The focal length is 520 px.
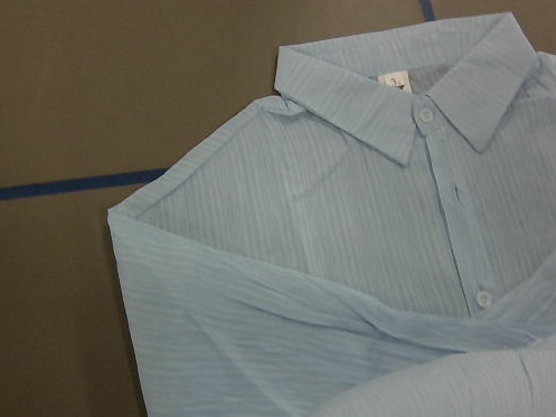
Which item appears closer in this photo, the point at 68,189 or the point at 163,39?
the point at 68,189

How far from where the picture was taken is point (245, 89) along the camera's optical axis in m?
0.425

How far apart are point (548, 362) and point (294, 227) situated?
0.185 meters

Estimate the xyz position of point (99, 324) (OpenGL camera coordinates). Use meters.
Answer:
(-0.127, -0.083, -0.364)

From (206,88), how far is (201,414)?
248mm

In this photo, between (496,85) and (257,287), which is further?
(496,85)

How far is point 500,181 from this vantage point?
42.0 centimetres

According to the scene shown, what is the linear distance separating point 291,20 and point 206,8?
7.3cm

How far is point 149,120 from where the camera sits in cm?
41.0

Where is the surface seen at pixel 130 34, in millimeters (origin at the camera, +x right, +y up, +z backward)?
(-123, 145, -429)

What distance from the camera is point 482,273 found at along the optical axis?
1.301 feet

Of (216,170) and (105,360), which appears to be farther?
(216,170)

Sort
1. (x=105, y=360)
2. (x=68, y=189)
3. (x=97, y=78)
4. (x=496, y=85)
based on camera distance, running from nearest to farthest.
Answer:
(x=105, y=360)
(x=68, y=189)
(x=97, y=78)
(x=496, y=85)

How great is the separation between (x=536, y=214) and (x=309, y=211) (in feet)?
0.581

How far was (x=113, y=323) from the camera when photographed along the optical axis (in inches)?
14.38

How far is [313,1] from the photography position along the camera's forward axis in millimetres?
453

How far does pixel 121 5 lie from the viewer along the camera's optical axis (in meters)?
0.435

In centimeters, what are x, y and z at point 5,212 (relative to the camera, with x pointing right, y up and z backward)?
(-20.3, -0.3, -37.9)

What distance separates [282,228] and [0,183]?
0.709 feet

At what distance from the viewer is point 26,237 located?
37.6cm

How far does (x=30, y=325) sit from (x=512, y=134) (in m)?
0.399

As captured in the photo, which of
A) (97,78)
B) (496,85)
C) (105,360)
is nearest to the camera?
(105,360)

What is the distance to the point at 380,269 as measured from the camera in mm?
391
